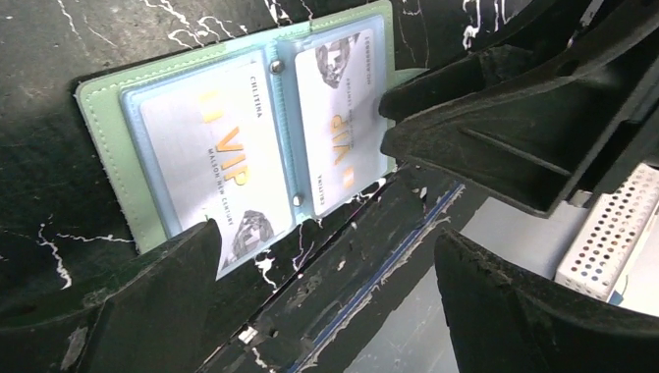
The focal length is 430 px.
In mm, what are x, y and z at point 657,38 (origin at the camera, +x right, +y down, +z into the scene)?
(113, -51, 142)

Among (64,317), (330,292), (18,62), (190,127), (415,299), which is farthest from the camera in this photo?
(415,299)

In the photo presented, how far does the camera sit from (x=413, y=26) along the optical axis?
24.9 centimetres

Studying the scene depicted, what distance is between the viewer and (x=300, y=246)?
24.7 centimetres

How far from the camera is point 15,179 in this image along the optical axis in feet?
0.449

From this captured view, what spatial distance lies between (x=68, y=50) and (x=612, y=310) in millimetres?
161

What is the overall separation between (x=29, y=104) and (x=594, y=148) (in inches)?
7.93

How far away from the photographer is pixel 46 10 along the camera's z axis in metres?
0.127

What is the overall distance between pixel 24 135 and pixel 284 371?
0.699ft

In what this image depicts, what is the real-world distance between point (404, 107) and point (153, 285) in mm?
166

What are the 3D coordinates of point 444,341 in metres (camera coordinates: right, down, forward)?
(0.126, 0.170, 0.468)

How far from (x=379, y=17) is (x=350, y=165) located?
79 millimetres

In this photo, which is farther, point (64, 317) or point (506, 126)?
point (506, 126)

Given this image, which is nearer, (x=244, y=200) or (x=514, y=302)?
(x=514, y=302)

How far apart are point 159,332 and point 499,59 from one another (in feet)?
0.624

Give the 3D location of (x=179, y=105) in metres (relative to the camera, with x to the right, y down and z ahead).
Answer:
(-0.056, -0.030, 0.156)

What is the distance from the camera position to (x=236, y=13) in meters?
0.170

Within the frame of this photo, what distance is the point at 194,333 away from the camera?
0.407 ft

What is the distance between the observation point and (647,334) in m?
0.048

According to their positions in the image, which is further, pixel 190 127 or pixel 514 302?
pixel 190 127

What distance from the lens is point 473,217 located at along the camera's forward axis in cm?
40.7

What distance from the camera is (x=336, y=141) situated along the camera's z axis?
0.710 feet

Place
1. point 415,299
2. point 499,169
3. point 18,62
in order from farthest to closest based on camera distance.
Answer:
1. point 415,299
2. point 499,169
3. point 18,62
